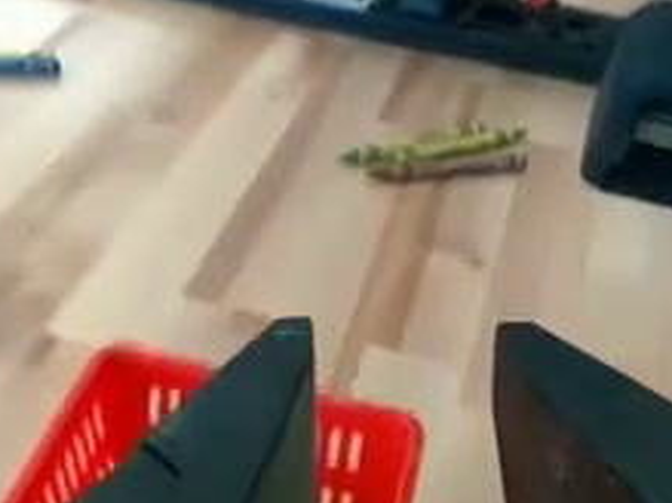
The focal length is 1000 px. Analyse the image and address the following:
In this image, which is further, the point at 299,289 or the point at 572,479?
the point at 299,289

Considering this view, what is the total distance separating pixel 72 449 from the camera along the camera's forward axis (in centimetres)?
31.2

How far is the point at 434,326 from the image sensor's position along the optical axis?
1.456 ft

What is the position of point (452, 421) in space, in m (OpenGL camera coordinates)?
(0.046, -0.067, -0.401)

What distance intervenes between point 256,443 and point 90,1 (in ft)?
2.084

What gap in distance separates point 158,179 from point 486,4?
27.1 cm

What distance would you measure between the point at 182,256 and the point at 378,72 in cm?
21.6

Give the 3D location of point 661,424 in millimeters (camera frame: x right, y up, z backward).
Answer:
(26, -14, -80)

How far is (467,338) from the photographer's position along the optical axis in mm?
438

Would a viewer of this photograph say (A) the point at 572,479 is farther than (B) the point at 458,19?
No

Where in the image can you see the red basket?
[363, 501]

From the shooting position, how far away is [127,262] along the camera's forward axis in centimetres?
45.9

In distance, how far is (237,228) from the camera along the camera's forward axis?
48.5cm

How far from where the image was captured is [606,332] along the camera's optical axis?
45.0 centimetres

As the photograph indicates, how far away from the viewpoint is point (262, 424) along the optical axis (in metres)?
0.079

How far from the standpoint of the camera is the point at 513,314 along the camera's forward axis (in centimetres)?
45.4

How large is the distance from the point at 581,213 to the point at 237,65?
0.750 feet

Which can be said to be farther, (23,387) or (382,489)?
(23,387)
